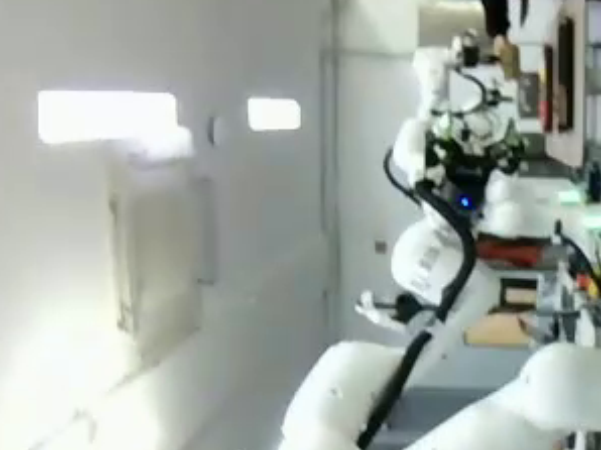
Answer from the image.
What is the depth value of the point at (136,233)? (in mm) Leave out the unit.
3136
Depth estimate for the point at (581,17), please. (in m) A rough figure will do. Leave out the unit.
2.12
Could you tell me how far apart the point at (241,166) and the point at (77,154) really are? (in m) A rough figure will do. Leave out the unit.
1.79
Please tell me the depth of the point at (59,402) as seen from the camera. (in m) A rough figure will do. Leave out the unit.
2.52
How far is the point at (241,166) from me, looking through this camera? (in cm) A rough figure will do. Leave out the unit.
443
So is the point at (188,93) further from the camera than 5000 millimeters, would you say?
Nope.
